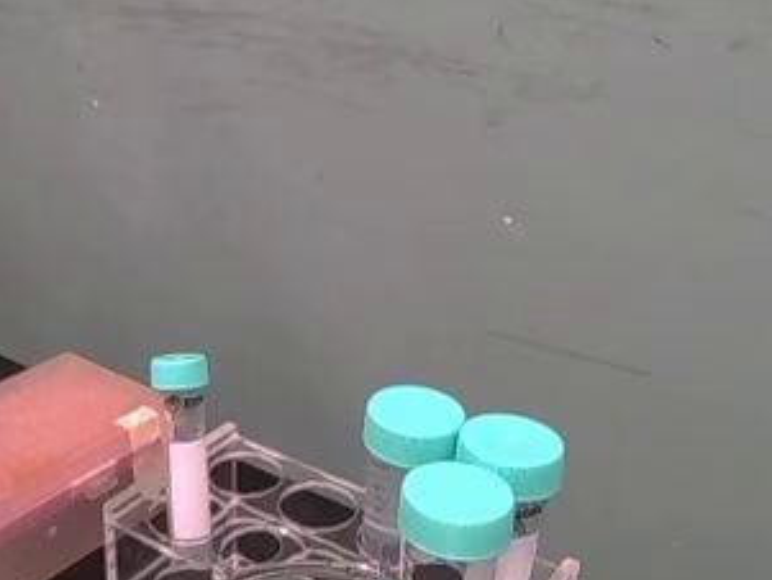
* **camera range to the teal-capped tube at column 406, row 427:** 334 mm
